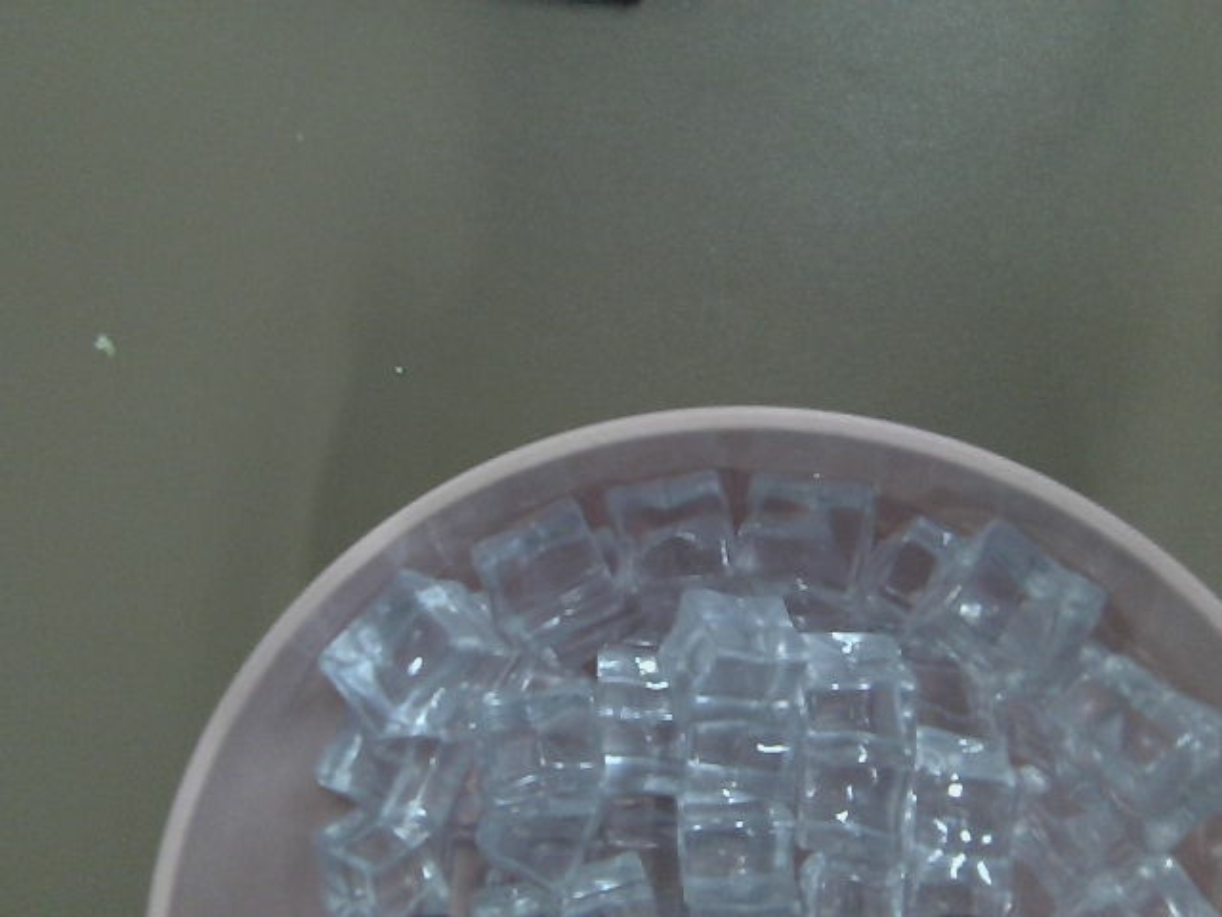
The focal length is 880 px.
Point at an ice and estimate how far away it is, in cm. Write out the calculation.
Pixel: (413, 663)
Edge pixels: (361, 724), (480, 602)
Size in pixels = √((480 - 361)² + (724 - 602)²) = 170 px
True size ≈ 3.3 cm
Distance from the camera = focal length · true size / size in pixels = 880 · 3.3 / 170 = 17.1 cm
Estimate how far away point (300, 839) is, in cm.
18.0
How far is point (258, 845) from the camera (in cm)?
16.8
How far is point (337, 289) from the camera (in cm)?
24.3
